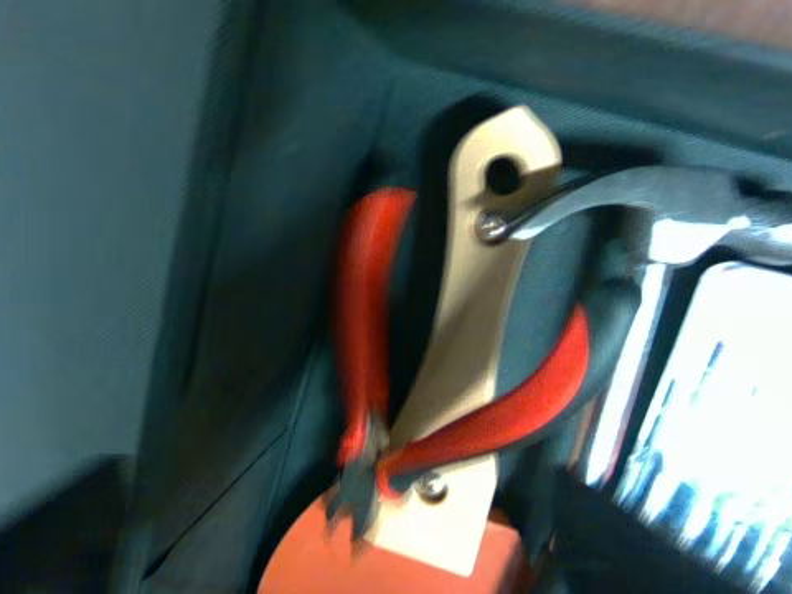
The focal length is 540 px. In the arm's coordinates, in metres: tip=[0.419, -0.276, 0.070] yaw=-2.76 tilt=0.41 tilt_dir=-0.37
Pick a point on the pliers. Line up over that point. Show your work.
Pliers: pixel (499, 426)
Where the gripper would land: (402, 378)
Offset right in the image ≈ 0.027 m
Offset up in the image ≈ -0.002 m
Image right, in the arm's axes = (cos(yaw), sin(yaw)) = (cos(-2.76), sin(-2.76)) = (-0.928, -0.372)
Image up, in the arm's axes = (-sin(yaw), cos(yaw)) = (0.372, -0.928)
Move = offset right × image right + offset up × image up = 0.027 × (-0.928, -0.372) + (-0.002) × (0.372, -0.928) = (-0.026, -0.008) m
Goal = tip + move = (0.419, -0.276) + (-0.026, -0.008) = (0.393, -0.284) m
Length of the move = √((-0.026)² + (-0.008)²) = 0.027 m
Lined up already (within 0.02 m)? 0.027 ≥ 0.02, so no
